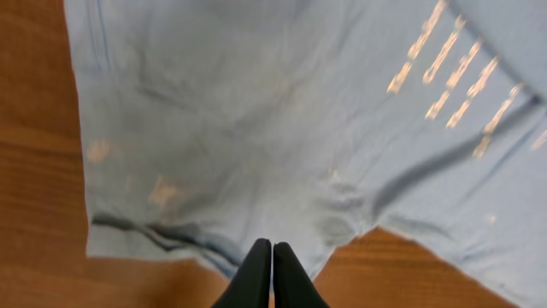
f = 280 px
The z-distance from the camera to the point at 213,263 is 23.9 centimeters.
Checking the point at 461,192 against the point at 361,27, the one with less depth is the point at 361,27.
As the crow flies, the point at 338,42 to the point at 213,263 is 20.2 centimeters.
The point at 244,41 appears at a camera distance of 18.1 centimeters.
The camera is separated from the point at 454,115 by 21.5 centimeters.
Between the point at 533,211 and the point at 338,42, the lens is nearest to the point at 338,42.
